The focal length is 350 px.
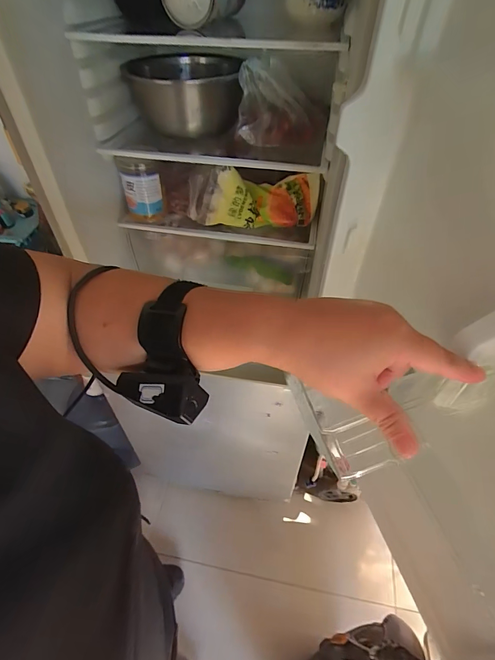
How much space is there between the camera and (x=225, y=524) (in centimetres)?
121.9

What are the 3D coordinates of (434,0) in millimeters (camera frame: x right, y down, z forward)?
(134, -236, 251)

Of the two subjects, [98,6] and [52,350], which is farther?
[98,6]

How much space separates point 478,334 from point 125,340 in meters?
0.26

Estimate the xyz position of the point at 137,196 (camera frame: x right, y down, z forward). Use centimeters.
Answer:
(-21.6, -26.3, 69.1)

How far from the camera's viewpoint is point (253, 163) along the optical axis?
0.58 m

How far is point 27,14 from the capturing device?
0.47 m

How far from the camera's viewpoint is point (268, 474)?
40.48 inches

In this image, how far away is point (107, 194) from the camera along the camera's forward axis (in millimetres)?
680

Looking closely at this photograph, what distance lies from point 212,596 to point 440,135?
129.3 cm

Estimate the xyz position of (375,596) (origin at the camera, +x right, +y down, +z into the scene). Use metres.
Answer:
(0.395, 0.825, 1.084)

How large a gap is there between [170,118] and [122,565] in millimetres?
674

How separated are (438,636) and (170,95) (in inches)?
32.71

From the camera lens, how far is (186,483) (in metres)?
1.22

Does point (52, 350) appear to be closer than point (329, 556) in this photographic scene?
Yes

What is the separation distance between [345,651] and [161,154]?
1.10 m

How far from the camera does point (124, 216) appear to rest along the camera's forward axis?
718 millimetres

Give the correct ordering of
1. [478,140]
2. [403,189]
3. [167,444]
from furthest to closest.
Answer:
[167,444] > [403,189] > [478,140]

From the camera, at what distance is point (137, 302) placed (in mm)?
275

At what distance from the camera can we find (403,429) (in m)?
0.22

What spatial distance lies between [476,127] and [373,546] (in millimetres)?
1239

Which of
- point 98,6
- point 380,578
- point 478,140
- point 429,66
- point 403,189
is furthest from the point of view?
point 380,578

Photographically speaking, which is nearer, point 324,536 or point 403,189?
point 403,189
